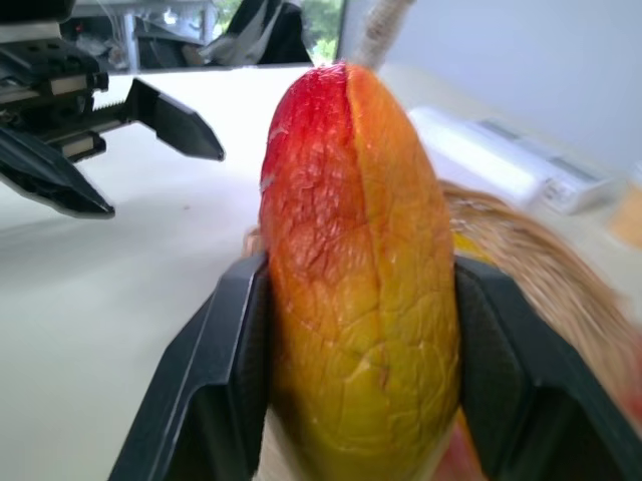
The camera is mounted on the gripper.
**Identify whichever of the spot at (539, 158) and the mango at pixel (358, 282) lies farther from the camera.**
The spot at (539, 158)

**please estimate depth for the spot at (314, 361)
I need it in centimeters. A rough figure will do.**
About 7 centimeters

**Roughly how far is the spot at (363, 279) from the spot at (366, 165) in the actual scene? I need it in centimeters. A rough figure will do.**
About 2 centimeters

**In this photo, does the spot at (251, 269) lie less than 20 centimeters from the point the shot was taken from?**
Yes

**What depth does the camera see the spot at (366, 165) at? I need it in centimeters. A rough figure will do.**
About 7 centimeters

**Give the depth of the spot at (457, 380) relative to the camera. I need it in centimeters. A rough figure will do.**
About 7 centimeters

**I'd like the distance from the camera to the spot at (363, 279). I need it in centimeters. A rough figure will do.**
About 7 centimeters

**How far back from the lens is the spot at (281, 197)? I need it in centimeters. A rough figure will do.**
About 8 centimeters

